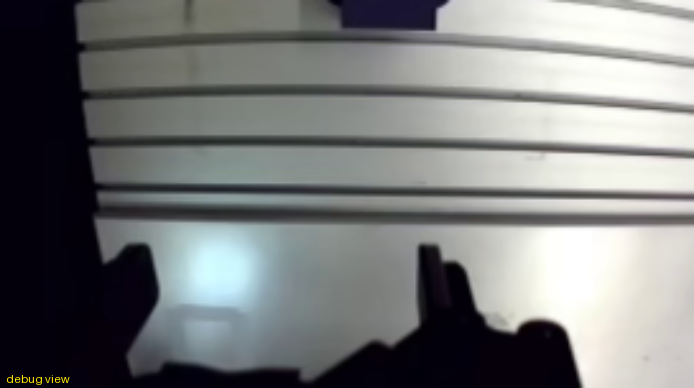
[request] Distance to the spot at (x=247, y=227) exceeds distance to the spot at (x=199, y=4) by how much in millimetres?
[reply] 72
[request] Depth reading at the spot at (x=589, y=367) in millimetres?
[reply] 606
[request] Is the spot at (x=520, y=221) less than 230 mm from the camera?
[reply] No.
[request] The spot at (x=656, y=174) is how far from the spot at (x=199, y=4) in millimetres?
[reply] 496
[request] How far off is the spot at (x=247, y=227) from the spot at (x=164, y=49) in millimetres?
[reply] 195
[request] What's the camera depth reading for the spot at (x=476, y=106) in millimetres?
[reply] 503
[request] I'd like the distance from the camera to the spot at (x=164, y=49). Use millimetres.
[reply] 492
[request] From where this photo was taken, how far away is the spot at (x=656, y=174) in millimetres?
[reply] 520
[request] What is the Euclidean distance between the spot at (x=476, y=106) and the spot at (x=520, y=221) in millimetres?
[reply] 131
